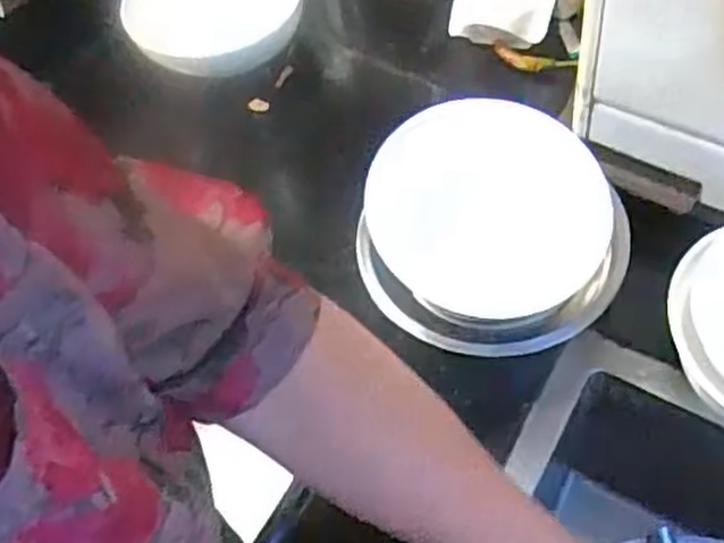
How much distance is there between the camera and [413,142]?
526 mm

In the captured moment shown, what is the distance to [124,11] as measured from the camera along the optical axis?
751 millimetres

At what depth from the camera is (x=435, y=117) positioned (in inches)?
20.43

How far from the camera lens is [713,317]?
1.577 feet

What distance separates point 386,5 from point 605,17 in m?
0.440

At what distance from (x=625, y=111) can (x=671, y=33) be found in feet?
0.205

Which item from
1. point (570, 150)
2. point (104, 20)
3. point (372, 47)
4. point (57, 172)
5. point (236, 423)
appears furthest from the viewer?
point (372, 47)

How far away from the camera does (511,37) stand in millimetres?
678

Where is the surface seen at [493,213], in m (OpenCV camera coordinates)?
(0.090, -0.040, 0.544)

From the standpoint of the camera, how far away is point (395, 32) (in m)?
0.907

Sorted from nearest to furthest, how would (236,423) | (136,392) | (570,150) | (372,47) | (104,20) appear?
(136,392)
(236,423)
(570,150)
(104,20)
(372,47)

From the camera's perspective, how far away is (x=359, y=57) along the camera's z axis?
3.175ft

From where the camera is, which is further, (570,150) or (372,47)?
(372,47)

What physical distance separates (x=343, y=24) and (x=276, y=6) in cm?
25.5

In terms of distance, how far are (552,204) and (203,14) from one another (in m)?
0.386

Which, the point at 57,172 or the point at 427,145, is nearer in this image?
the point at 57,172

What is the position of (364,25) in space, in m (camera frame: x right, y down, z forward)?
(0.004, -0.290, 0.934)

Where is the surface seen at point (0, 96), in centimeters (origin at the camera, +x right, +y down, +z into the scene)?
(-11.4, -5.7, 27.4)

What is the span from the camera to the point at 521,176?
527 millimetres

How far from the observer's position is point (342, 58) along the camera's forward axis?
98.0 centimetres

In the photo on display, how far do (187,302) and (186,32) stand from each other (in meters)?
0.470

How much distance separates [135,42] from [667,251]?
0.496 meters

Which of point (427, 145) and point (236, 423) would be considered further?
point (427, 145)
